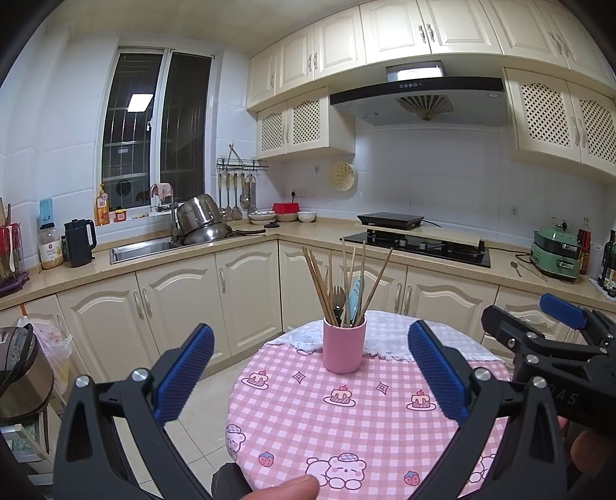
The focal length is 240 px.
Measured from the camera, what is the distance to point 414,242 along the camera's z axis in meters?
1.086

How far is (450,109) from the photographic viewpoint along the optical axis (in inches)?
37.82

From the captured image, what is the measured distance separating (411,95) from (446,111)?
34.9cm

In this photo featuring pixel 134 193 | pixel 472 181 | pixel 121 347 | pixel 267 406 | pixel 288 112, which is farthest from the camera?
pixel 288 112

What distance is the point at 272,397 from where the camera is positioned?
361mm

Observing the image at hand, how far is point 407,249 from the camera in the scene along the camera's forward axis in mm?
1010

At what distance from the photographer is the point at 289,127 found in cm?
154.4

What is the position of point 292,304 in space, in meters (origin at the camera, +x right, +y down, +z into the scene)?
(-0.119, 0.306, 1.513)

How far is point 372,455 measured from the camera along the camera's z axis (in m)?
0.239

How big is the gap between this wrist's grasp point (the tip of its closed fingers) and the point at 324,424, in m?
0.288

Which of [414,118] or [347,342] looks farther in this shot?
[414,118]

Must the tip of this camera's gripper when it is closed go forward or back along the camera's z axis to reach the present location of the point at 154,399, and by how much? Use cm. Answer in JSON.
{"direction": "back", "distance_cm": 7.1}

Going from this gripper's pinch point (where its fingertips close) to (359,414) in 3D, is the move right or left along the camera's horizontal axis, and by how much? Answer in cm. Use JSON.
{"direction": "right", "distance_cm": 8.1}

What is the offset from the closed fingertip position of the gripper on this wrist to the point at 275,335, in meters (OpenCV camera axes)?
(-0.248, 0.513, 1.469)

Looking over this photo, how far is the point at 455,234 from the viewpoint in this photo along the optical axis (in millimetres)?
1025

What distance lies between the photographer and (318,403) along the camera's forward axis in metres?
0.351

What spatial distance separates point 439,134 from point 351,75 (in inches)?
25.38

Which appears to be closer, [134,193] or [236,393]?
[236,393]

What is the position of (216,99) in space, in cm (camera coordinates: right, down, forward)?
(-74.7, -125.8, 146.3)

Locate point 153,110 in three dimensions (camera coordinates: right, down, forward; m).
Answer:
(-1.125, -1.051, 1.173)

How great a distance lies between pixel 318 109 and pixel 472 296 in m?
1.395

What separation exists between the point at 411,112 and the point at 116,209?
198.7 centimetres

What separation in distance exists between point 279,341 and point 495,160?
4.733ft

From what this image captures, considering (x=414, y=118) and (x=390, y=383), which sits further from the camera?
(x=414, y=118)

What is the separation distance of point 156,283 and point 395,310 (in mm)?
1113

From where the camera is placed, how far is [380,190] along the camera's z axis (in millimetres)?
1541

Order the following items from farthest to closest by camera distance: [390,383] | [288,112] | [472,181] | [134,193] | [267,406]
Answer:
[288,112], [134,193], [472,181], [390,383], [267,406]
